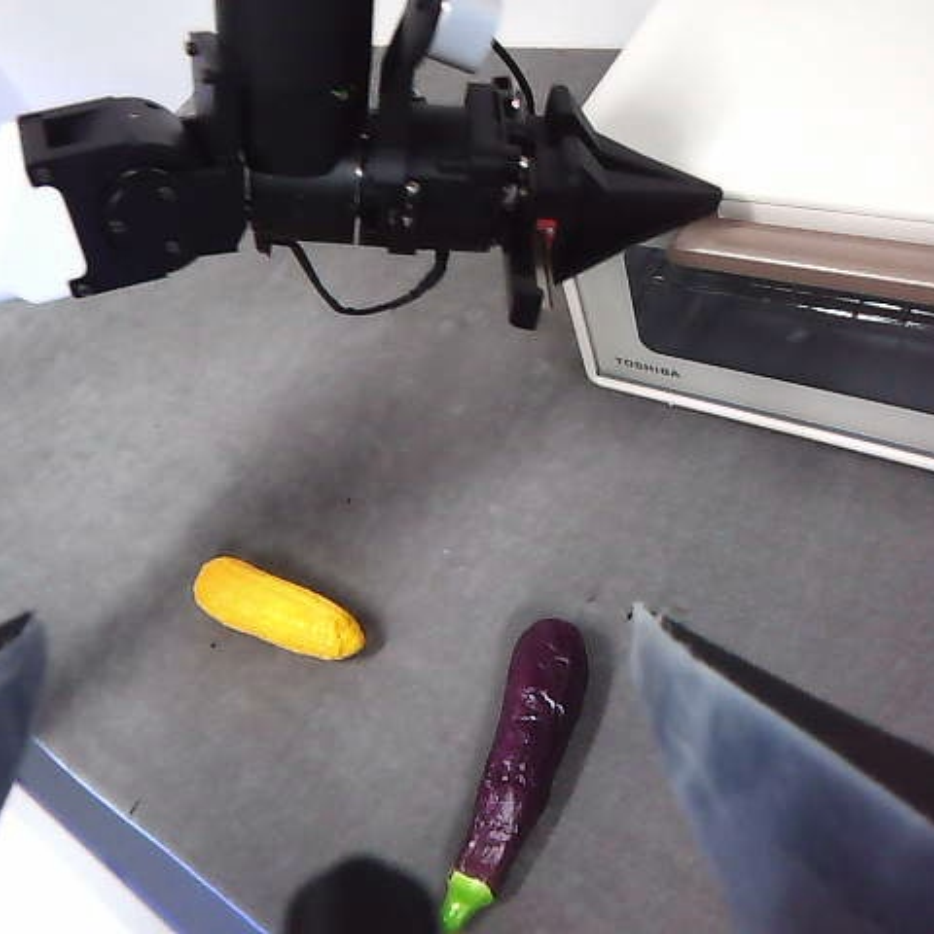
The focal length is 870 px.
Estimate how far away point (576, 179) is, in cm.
36.1
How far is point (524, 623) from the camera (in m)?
0.535
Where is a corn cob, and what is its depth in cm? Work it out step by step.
Pixel: (277, 610)
Edge pixels: (266, 643), (293, 582)
Apparent span = √((293 − 266)² + (643 − 582)²) = 67 px
True span ≈ 4.2 cm
Depth = focal length × true span / apparent span = 870 × 4.2 / 67 = 54.5 cm
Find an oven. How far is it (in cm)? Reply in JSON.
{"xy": [802, 331], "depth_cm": 45.0}
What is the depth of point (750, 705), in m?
0.085
